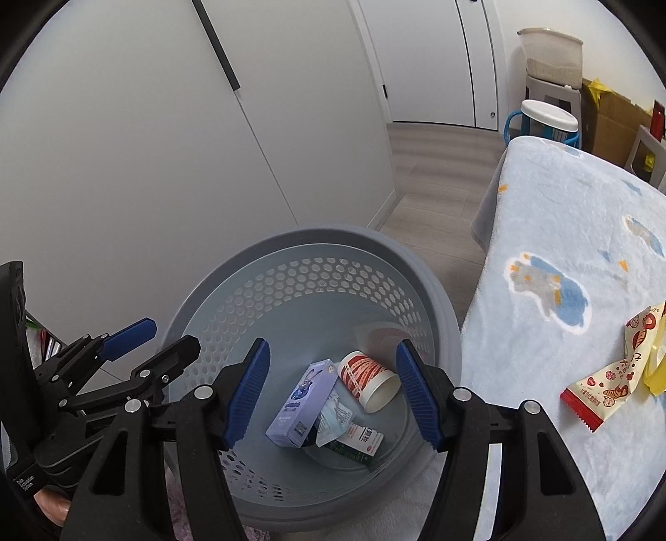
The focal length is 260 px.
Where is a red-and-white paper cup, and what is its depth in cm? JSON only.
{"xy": [368, 378], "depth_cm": 33.2}
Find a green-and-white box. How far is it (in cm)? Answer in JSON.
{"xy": [357, 444], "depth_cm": 30.1}
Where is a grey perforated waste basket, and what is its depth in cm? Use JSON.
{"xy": [316, 238], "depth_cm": 25.5}
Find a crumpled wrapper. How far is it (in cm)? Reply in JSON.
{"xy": [334, 420], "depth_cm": 31.6}
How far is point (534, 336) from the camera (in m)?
0.136
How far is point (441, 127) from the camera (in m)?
1.409
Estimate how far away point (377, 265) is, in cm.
23.1
